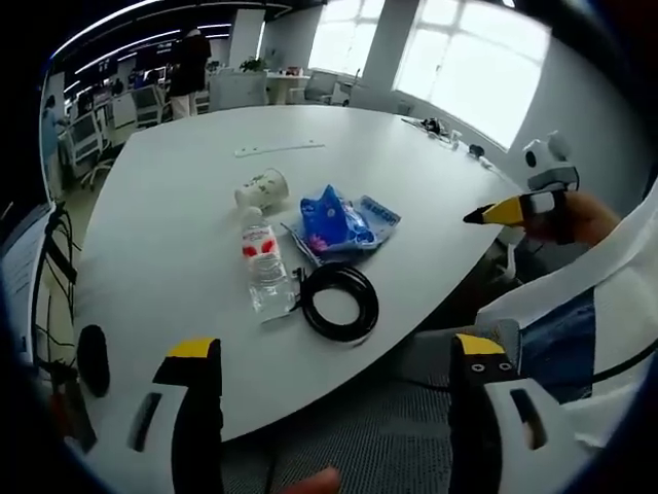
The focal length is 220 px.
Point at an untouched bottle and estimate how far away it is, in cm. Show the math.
Location: (270, 283)
Edge pixels: (246, 266), (281, 259)
Size in the image = √((281 − 246)² + (266 − 259)²) = 36 px
Real size ≈ 4.5 cm
Distance = focal length × real size ÷ size in the image = 220 × 4.5 ÷ 36 = 27.5 cm
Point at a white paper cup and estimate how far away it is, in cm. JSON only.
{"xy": [265, 189], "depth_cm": 35.6}
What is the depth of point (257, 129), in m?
0.68
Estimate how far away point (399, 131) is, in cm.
106.3
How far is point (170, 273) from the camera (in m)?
0.26
